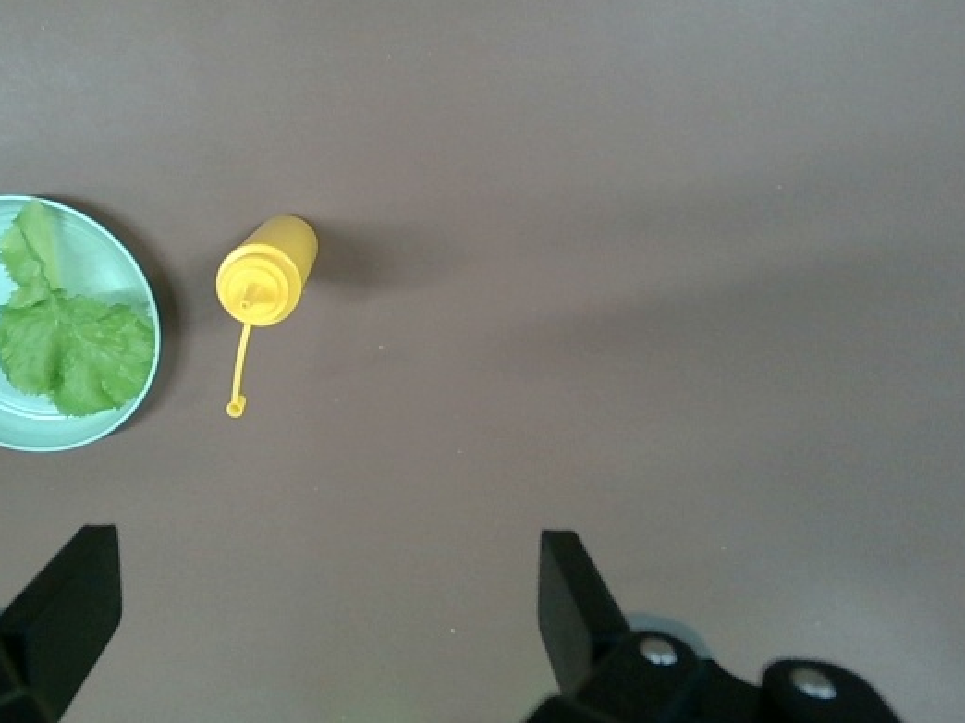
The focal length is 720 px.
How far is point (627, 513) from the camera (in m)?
0.592
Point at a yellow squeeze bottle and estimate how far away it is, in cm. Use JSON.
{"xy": [261, 278], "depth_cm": 39.3}
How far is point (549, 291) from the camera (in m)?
0.547
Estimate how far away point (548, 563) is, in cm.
13.9
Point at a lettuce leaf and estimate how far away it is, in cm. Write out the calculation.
Location: (73, 348)
Edges: (4, 267), (125, 402)
Span in the image = √((125 − 4)² + (402 − 267)²) = 181 px
Real span ≈ 13.5 cm
Depth = focal length × real span / span in the image = 720 × 13.5 / 181 = 53.7 cm
